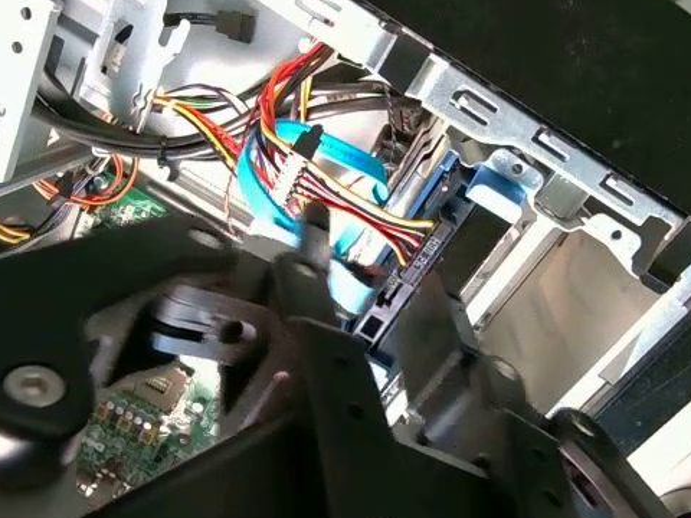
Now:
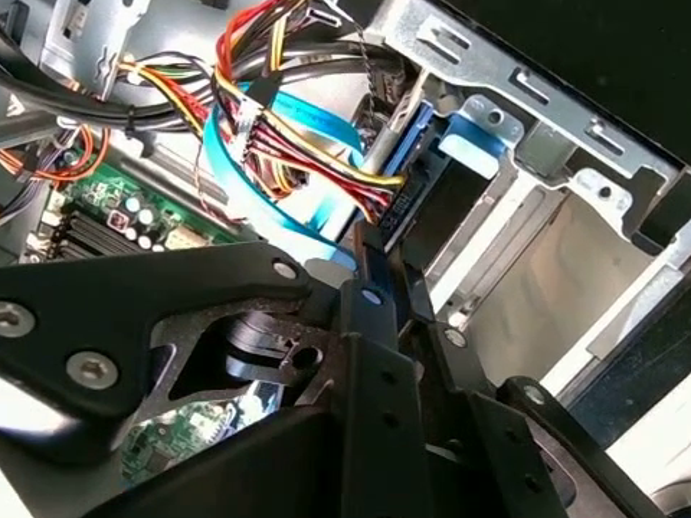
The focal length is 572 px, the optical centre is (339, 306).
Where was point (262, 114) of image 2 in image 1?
[306, 166]
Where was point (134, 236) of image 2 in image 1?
hidden
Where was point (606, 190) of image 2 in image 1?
[618, 233]
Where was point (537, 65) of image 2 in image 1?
[558, 128]
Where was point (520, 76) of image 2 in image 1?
[542, 136]
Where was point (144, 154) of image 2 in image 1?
[170, 178]
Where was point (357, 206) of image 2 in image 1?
[389, 245]
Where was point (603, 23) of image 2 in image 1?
[618, 94]
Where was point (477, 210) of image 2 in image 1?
[499, 249]
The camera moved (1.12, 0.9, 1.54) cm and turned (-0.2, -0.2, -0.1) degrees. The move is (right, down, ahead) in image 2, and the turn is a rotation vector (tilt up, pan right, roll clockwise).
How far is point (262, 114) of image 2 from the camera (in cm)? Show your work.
In image 1: (306, 166)
Lens distortion: small
Corrected for the turn = (306, 166) rotated by (0.2, 0.2, 0.1) degrees = (308, 164)
Shift in y = 164 − 114 = 50 px
Pixels from centre = 164 − 306 = -142 px
Depth = (focal length × move down − pixels from centre × move ahead) ÷ shift = (572 × 0.9 − (-142) × 1.54) ÷ 50 = (514.8 − (-218.68)) ÷ 50 = 733.48 ÷ 50 = 14.7 cm
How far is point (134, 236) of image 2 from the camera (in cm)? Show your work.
In image 1: hidden, so can't triangulate
Estimated depth ≈ 32.0 cm
